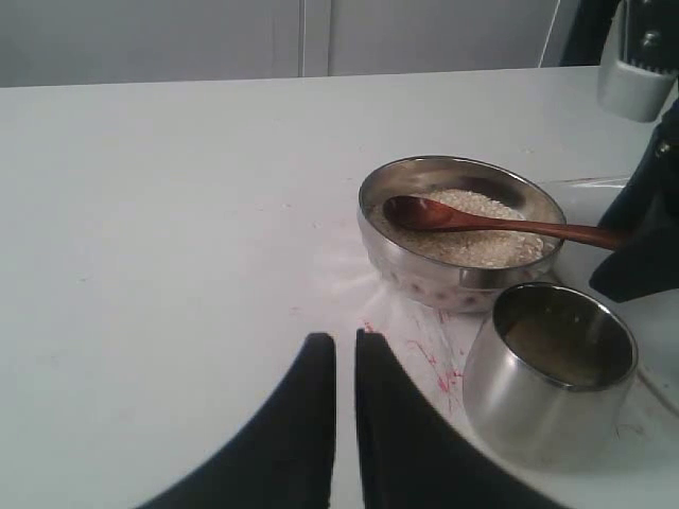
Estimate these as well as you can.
[request] Can you tell how far pixel 424,193 is from the camera? [centimetres]
[reply] The depth is 48.3 centimeters.
[request] Looking at this photo, what's the depth of pixel 363,138? [centimetres]
[reply] The camera is 65.2 centimeters from pixel 363,138.
[request] Looking at this photo, what's the depth of pixel 480,34? [centimetres]
[reply] Its depth is about 108.4 centimeters.
[request] Pick the farther one: pixel 467,390 or pixel 452,161.
[reply] Probably pixel 452,161.
[request] Tell me the distance from the viewpoint to pixel 62,451. [centimetres]
[reply] Roughly 31.0 centimeters from the viewpoint.
[request] What distance separates pixel 52,250 from the camera? [centimetres]
[reply] Somewhere near 45.1 centimeters.
